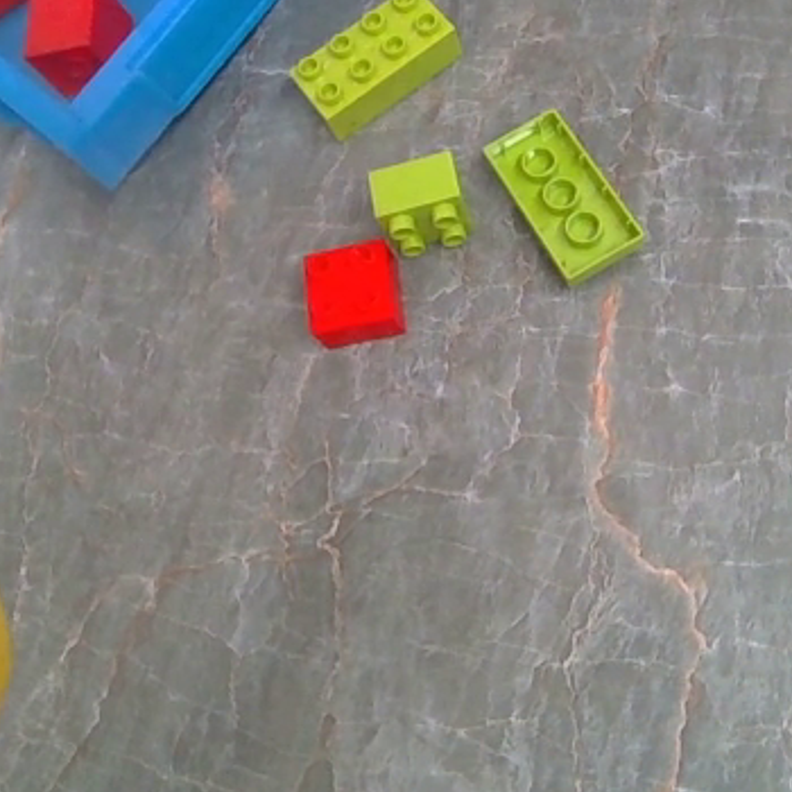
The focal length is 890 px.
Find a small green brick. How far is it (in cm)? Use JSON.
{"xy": [417, 200], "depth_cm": 31.6}
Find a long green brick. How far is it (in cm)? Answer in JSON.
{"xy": [374, 57], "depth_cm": 35.8}
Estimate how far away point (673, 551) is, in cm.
28.6
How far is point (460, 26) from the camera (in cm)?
37.9
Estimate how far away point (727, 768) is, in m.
0.261
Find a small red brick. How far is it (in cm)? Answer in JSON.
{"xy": [354, 293], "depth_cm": 32.0}
